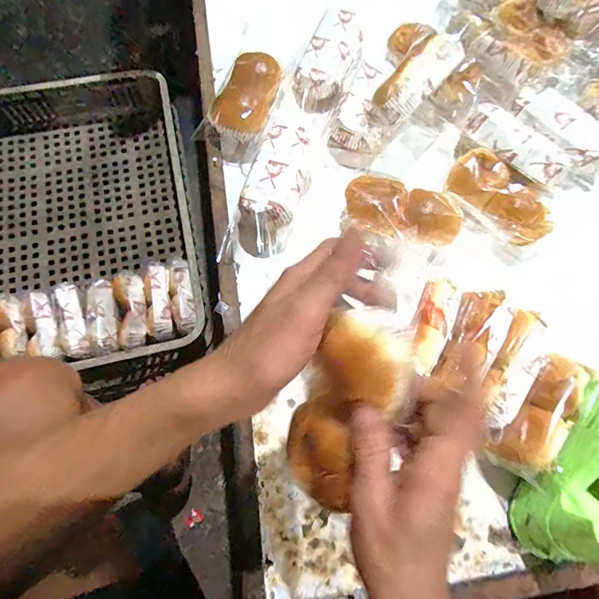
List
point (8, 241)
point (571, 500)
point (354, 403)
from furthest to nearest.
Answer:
point (8, 241)
point (571, 500)
point (354, 403)

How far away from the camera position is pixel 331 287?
0.714ft

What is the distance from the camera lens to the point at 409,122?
0.563m

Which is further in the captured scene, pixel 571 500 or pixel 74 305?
pixel 74 305

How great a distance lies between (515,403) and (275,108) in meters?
0.473

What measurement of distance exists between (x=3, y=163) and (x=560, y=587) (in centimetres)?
112.4

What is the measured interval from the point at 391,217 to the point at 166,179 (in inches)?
21.26

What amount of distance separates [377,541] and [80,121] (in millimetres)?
989

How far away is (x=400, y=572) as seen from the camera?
0.209 m

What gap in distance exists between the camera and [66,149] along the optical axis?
2.787ft

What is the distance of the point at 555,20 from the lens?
561 mm

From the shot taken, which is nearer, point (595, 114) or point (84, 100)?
point (595, 114)

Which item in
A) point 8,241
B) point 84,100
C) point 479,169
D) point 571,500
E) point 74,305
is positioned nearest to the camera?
point 571,500

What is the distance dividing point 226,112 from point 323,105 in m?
0.136

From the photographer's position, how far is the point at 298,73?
543 millimetres

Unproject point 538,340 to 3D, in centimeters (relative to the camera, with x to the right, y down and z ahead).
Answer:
(24.8, 4.2, 40.8)

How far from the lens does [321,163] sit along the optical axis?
20.78 inches

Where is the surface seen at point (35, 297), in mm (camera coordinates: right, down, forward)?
(-464, -3, 692)

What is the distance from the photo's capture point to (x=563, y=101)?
52.2 centimetres

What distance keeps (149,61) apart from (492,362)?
2.926 feet

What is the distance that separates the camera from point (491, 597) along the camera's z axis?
0.380 metres

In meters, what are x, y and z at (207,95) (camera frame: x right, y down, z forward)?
(-0.132, -0.291, 0.561)
